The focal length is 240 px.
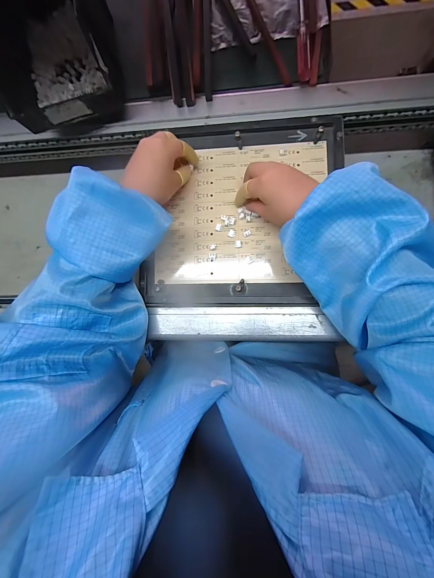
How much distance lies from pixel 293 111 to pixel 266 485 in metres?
0.442

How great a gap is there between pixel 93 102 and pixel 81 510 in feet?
1.483

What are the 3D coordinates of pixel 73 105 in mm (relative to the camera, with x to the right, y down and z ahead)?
(-200, -257, 339)

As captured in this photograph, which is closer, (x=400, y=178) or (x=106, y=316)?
(x=106, y=316)

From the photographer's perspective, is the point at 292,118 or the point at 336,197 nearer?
the point at 336,197

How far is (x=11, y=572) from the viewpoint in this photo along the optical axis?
0.453ft

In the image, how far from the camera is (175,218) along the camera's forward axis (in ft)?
1.228

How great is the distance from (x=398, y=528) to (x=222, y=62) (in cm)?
55.6

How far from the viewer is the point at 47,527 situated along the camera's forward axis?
15.6 cm

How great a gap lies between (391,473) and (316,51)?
52.6 cm

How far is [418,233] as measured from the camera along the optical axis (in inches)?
8.95

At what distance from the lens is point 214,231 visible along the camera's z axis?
36.7 cm

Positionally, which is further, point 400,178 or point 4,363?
point 400,178

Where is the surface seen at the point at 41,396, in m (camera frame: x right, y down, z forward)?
(-0.154, 0.095, 0.215)

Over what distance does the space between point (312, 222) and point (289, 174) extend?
0.229 ft

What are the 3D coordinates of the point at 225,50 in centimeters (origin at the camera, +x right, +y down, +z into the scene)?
(1.3, -36.9, 37.4)

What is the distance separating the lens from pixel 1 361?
0.731 ft

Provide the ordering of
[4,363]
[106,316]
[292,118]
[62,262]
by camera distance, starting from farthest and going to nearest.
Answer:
[292,118] → [106,316] → [62,262] → [4,363]

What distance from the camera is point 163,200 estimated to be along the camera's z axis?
0.316m

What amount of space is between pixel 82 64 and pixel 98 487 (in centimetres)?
56.8

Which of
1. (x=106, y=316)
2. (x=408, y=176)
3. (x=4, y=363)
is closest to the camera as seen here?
(x=4, y=363)

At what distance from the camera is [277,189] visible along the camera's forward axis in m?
0.279

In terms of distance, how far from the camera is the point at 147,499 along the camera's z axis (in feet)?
0.544
